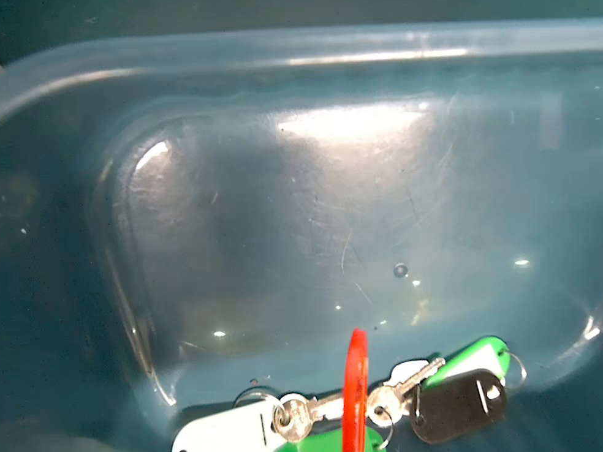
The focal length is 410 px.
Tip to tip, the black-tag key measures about 0.046 m.
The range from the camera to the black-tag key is 0.193 m.
